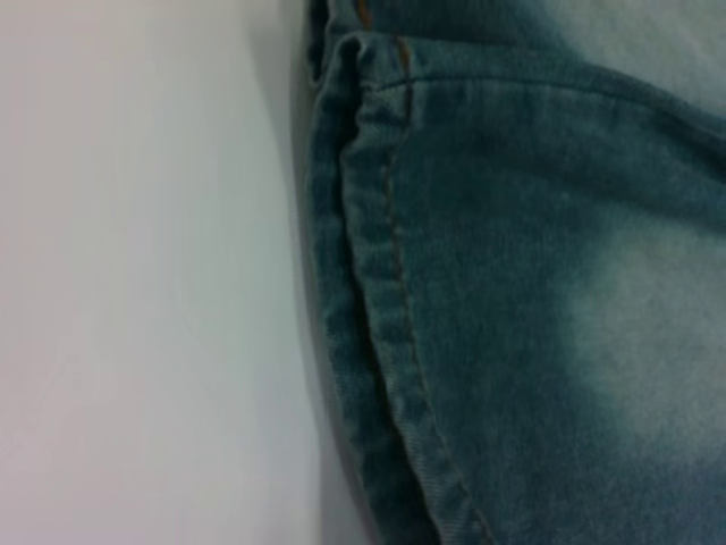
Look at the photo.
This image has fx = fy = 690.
d(the stitched hem at pixel column 374, row 319, the spot at column 702, row 278):
155 millimeters
the stitched hem at pixel column 374, row 319 distance from viewpoint:
184 millimeters
the spot at column 386, row 493–the spot at column 641, row 378 distance:
115 millimeters
depth to the spot at column 702, row 278:
270 millimeters
depth of the spot at column 641, row 378:
244 millimeters
